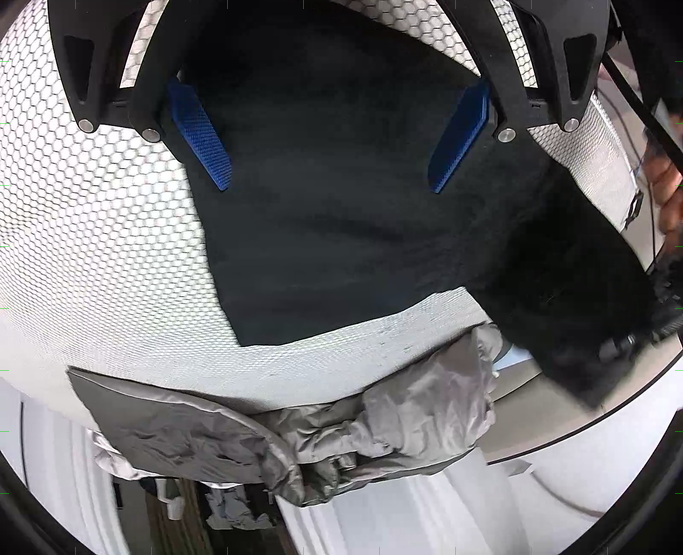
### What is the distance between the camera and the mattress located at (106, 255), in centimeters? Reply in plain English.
About 17.2 cm.

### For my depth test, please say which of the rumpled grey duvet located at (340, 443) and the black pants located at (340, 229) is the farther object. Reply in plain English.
It's the rumpled grey duvet.

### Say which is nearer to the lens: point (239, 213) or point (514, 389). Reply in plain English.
point (239, 213)

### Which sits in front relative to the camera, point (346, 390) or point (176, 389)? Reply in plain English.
It's point (176, 389).

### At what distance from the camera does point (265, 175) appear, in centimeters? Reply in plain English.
Approximately 15.9 cm.

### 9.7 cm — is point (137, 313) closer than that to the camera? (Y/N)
N

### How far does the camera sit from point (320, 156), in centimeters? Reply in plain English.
Roughly 15.6 cm from the viewpoint.

